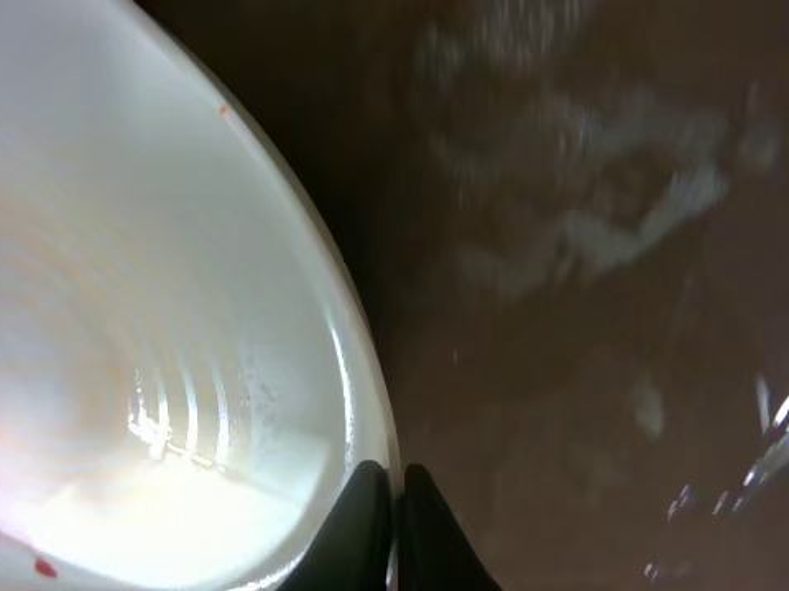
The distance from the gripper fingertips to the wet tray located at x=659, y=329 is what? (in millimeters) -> 54
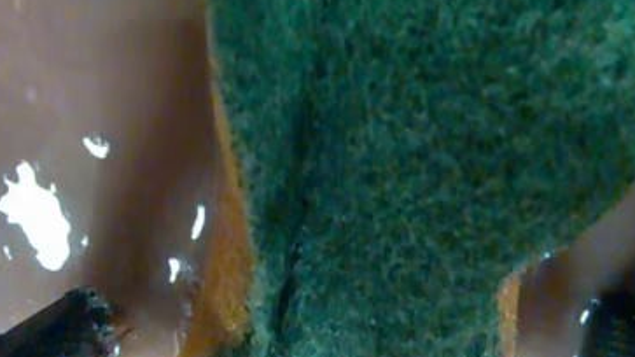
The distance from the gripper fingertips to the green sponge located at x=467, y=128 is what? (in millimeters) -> 41
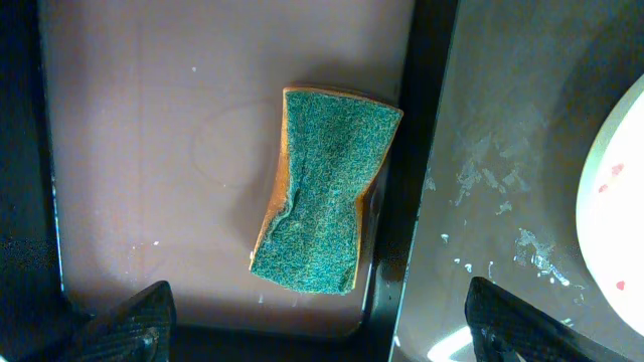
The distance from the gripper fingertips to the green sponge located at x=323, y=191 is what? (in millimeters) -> 58
